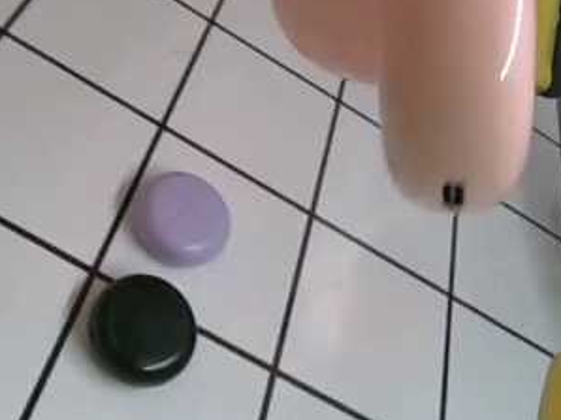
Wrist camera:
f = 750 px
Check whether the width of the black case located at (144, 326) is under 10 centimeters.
Yes.
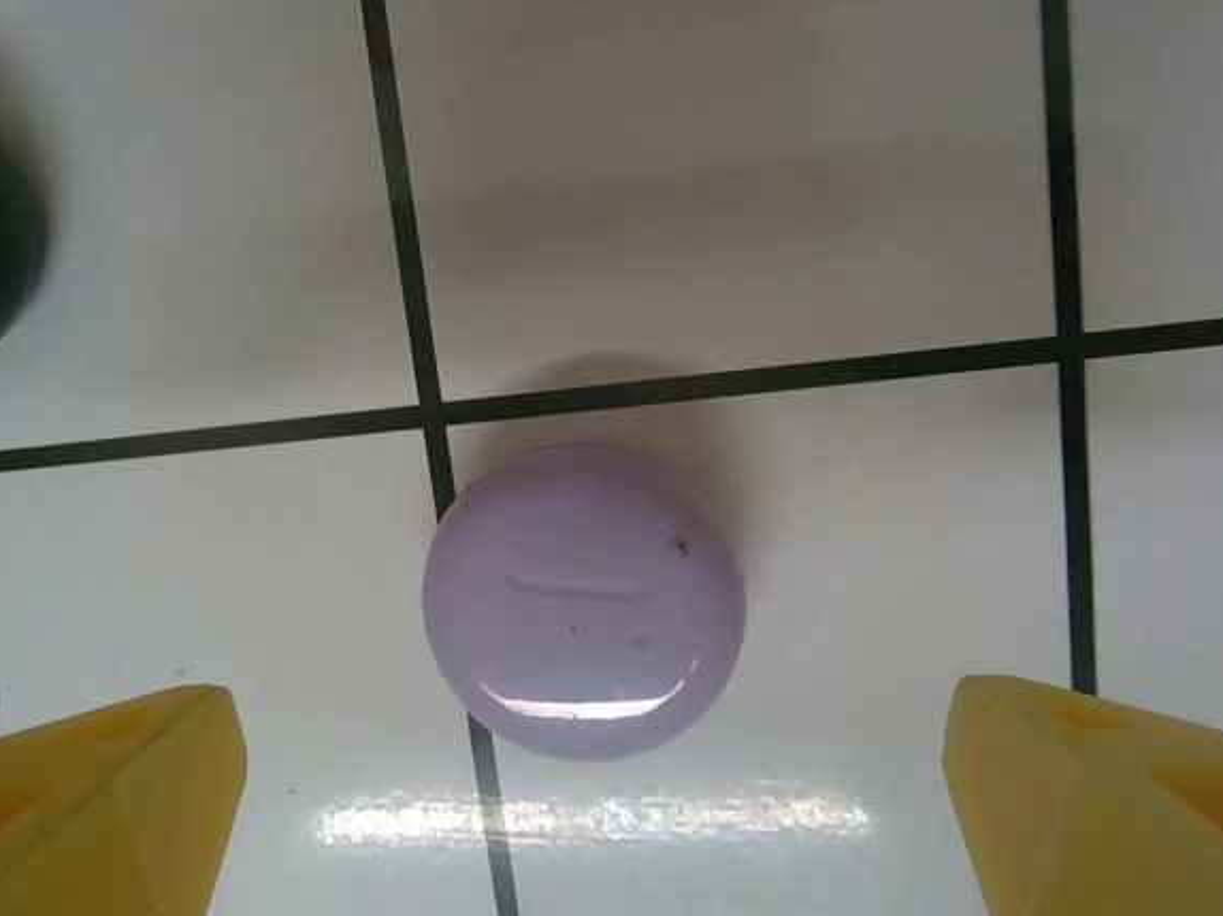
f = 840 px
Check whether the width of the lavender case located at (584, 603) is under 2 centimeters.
No.
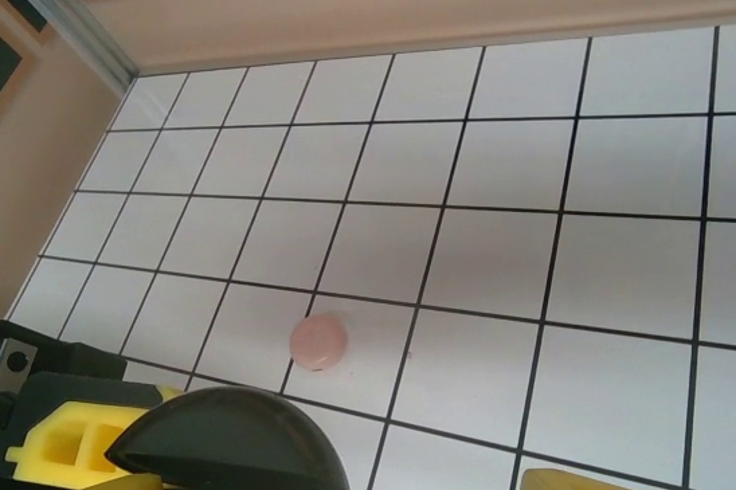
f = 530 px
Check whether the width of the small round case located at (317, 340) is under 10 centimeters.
Yes.
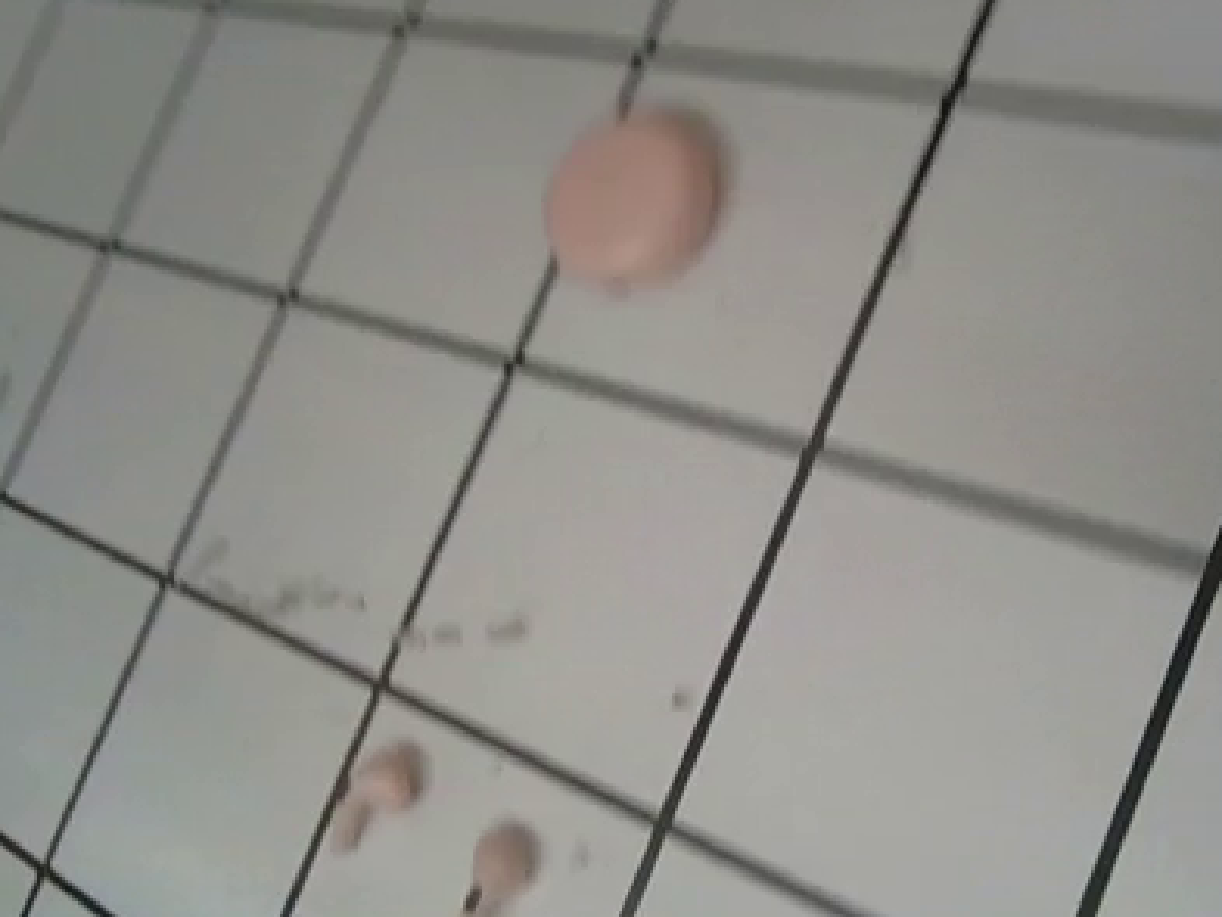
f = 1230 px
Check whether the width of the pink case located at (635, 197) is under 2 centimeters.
No.
